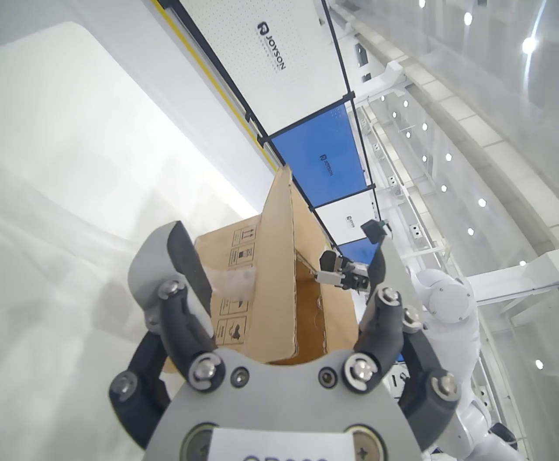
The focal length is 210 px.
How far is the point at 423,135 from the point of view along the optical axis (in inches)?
246.51

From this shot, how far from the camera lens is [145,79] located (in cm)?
118.6

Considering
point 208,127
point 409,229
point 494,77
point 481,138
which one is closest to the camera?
point 208,127

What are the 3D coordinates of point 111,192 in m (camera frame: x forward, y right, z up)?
(0.301, -0.260, 0.058)

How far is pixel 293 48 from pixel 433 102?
19.501 ft

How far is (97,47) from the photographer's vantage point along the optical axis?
1.077ft

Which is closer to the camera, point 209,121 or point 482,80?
point 209,121

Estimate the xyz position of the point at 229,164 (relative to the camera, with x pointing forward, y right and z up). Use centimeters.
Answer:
(180.2, -48.2, 58.0)

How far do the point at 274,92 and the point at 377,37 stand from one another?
6541mm

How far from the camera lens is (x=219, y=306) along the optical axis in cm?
30.5

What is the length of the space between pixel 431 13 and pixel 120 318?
790.3 centimetres

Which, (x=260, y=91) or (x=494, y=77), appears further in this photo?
(x=494, y=77)

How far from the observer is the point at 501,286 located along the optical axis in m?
4.34

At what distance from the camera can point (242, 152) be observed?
2.07 metres

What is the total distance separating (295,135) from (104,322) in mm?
2620

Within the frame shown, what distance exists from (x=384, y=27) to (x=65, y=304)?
9.41 m

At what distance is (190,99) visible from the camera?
5.051ft

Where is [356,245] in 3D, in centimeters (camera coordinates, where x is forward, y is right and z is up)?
(449.4, 153.0, -32.5)

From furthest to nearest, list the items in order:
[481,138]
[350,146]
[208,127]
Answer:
1. [481,138]
2. [350,146]
3. [208,127]

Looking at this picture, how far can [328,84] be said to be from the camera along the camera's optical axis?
206.2 cm

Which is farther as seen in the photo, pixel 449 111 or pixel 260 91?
pixel 449 111

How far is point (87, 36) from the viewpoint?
31.3cm

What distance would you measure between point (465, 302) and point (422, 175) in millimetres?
7911
